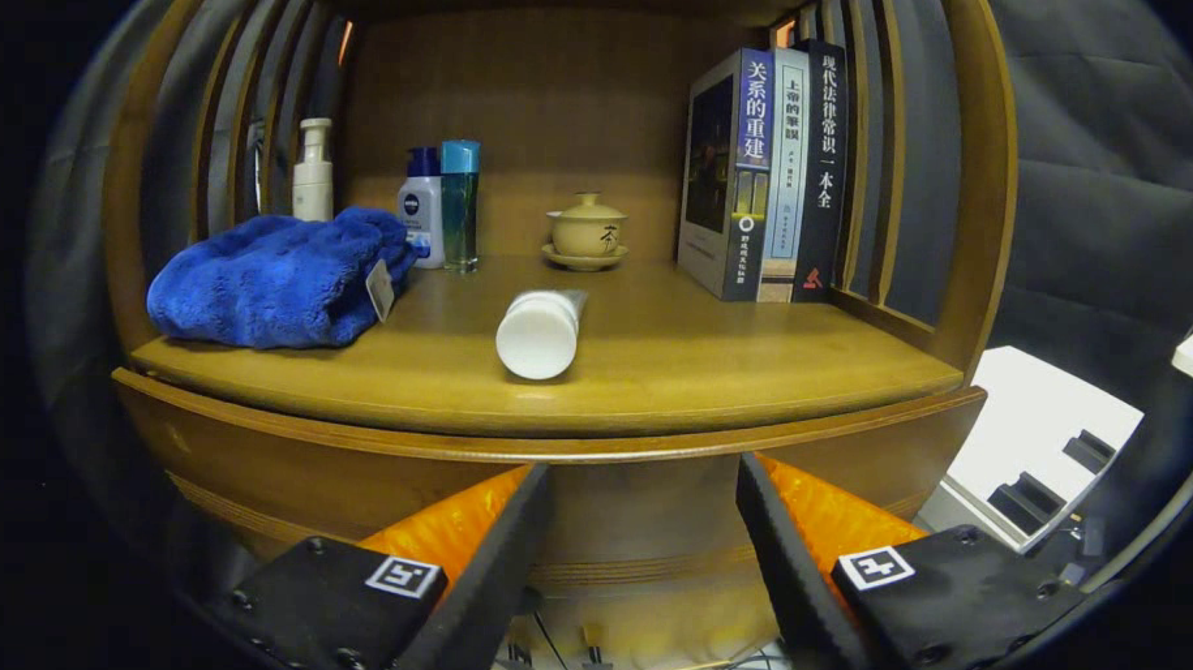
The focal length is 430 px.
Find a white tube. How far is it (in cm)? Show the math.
Location: (540, 331)
Edges: (500, 324), (578, 339)
Size in the image = √((578 - 500)² + (339 - 324)²) = 79 px
Real size ≈ 3.6 cm
Distance from the camera = focal length · real size / size in the image = 430 · 3.6 / 79 = 19.6 cm
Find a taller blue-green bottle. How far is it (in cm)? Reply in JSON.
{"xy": [459, 203], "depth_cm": 37.8}
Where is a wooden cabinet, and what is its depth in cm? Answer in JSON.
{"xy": [975, 203], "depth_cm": 19.7}
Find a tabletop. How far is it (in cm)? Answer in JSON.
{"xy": [707, 360], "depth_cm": 23.2}
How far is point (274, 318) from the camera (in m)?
0.165
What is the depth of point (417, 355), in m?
0.209
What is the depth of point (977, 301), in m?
0.201
